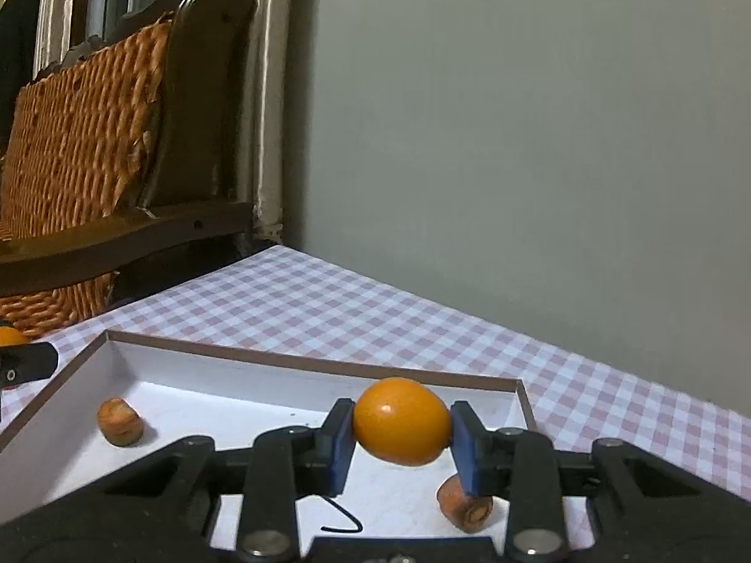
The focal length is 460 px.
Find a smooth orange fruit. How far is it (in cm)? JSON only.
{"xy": [402, 422], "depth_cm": 12.7}
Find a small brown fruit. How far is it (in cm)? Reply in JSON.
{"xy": [121, 425], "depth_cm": 26.1}
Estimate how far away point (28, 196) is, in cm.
92.2
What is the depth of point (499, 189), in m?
0.486
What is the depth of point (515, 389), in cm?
31.7
